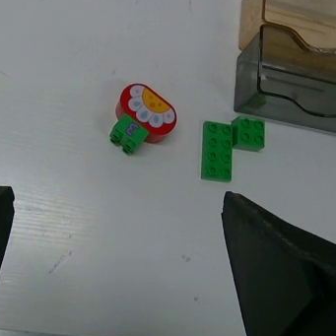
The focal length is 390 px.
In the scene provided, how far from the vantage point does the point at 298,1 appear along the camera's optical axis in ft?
1.58

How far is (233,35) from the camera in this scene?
18.61 inches

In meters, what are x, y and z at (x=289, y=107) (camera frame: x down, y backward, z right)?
(-0.065, -0.424, 0.129)

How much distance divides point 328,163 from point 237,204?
375mm

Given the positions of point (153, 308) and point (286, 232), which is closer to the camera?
point (286, 232)

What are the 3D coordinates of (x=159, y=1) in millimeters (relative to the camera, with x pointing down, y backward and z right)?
(-198, -455, -9)

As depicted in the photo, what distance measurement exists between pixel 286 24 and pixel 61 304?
0.42 metres

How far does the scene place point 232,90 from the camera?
45.5 cm

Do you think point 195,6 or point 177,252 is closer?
point 177,252

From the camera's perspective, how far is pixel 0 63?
38.6cm

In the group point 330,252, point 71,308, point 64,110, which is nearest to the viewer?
point 330,252

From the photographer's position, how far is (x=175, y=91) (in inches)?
17.11

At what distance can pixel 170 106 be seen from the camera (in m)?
0.39

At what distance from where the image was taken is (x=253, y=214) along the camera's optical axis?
0.12 meters

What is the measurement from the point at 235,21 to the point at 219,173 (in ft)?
0.65

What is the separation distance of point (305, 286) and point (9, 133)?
0.35 metres

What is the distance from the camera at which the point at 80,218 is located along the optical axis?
377mm

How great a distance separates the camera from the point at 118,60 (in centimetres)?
42.4

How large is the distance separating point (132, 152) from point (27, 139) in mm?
106

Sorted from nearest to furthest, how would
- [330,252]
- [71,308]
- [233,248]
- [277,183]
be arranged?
[330,252], [233,248], [71,308], [277,183]

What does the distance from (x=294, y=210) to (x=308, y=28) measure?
0.774 feet

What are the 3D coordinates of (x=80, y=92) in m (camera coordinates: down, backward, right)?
(-0.081, -0.404, -0.094)
